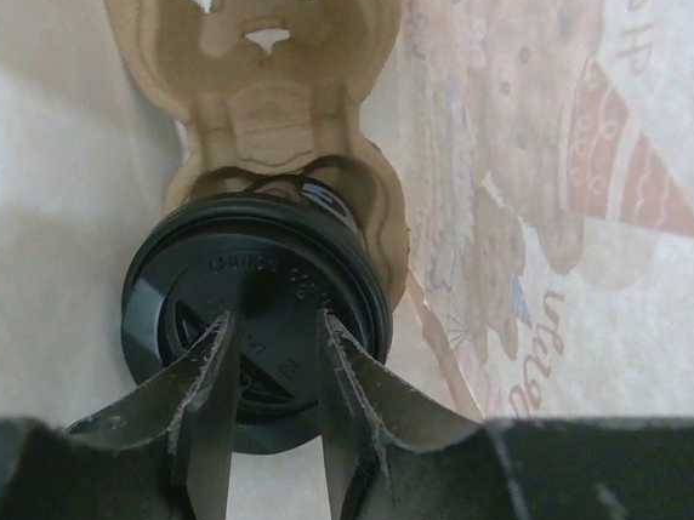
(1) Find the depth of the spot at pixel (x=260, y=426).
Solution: about 0.173 m
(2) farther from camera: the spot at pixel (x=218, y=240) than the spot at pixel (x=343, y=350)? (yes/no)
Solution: yes
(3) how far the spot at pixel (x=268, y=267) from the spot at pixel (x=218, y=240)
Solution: about 0.017 m
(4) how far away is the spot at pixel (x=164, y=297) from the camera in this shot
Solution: about 0.160 m
